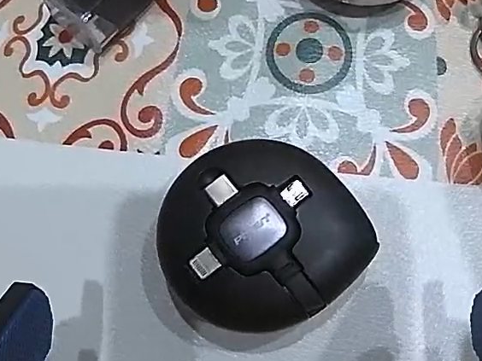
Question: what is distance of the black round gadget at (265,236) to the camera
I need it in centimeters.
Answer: 13.4

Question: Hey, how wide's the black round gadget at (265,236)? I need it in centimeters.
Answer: 5.3

